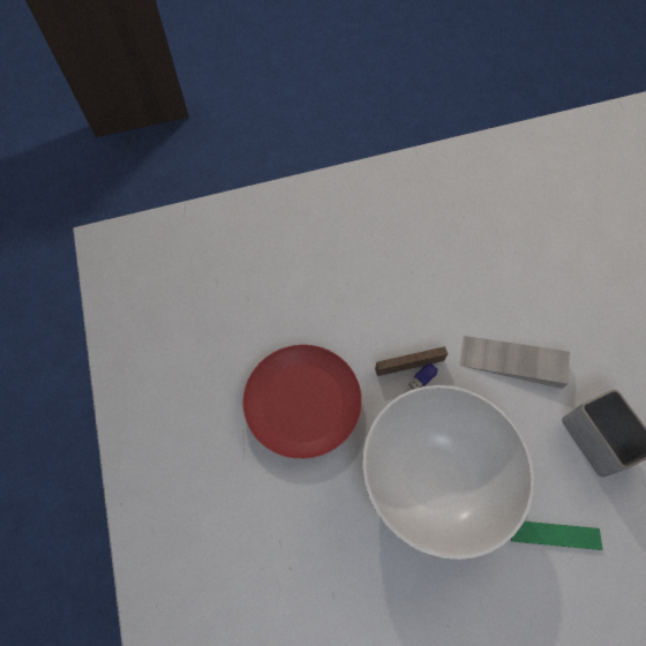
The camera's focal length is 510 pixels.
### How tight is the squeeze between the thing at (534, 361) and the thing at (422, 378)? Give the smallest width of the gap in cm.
Approximately 2.9 centimetres.

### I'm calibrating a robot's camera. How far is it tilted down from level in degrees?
Approximately 63°.

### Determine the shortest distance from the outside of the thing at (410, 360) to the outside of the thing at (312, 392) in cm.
Approximately 2.8 centimetres.

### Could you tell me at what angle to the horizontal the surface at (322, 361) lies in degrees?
Approximately 29°.

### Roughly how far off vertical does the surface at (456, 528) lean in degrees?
Approximately 47°.

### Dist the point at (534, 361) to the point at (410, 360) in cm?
Approximately 15.4 centimetres.

